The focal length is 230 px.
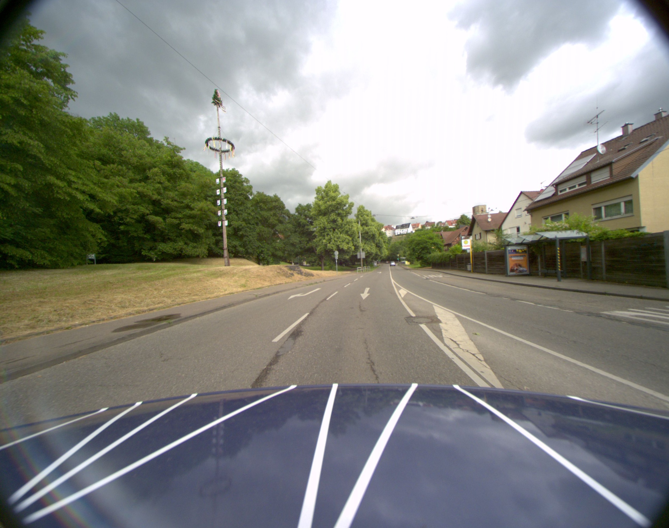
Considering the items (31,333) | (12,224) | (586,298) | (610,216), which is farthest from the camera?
(610,216)

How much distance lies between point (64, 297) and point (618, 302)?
19.5m

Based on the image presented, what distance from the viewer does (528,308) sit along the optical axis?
316 inches

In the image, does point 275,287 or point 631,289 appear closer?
point 631,289

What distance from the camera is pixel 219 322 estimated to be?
23.7 feet

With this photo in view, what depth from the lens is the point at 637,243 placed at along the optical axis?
946 centimetres

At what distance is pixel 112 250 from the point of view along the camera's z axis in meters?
27.8

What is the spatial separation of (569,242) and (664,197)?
430 inches

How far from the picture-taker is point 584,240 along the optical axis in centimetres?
1235

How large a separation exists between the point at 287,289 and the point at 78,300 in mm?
9248

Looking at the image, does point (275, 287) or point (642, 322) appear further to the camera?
point (275, 287)

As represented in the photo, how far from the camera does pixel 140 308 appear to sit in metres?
8.40

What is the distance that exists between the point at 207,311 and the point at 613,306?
44.1 feet

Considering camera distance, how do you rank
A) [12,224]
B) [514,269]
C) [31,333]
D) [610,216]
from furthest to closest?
[610,216]
[514,269]
[12,224]
[31,333]

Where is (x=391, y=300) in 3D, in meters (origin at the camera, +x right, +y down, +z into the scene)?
(2.42, 1.48, 10.23)

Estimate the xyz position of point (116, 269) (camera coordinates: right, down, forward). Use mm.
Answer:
(-17753, 244, 18988)

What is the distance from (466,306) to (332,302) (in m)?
5.28

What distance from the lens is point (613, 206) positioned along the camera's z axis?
18487mm

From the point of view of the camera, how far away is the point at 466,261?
1034 inches

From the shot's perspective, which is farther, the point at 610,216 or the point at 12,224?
the point at 610,216

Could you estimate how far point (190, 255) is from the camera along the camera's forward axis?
29294 millimetres

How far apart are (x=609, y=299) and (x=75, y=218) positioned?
98.3ft

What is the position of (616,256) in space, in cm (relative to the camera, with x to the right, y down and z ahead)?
(1255, -43, 1049)
